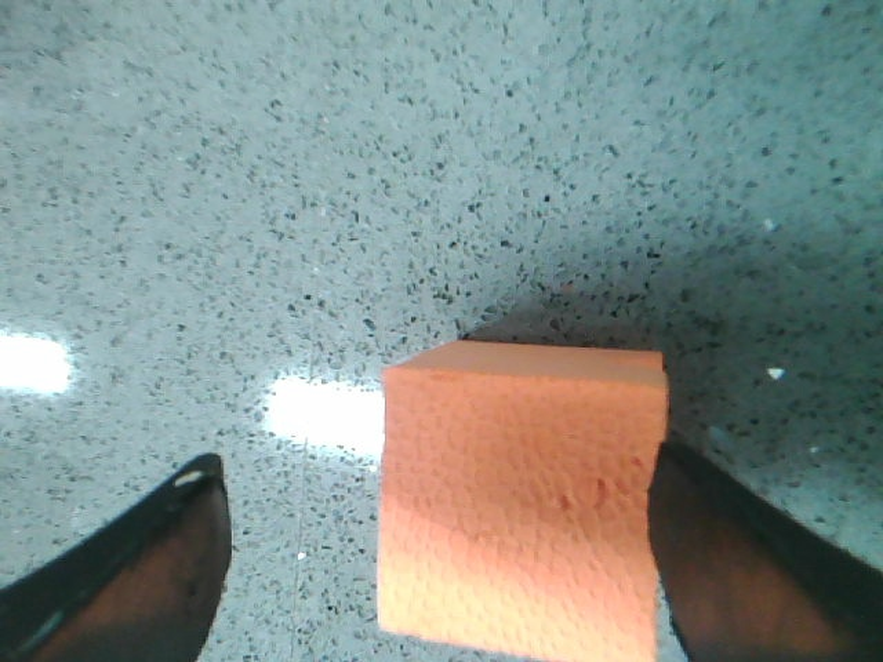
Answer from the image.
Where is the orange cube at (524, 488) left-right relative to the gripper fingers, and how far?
0.015 metres to the right
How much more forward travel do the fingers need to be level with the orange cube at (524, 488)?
0.019 metres
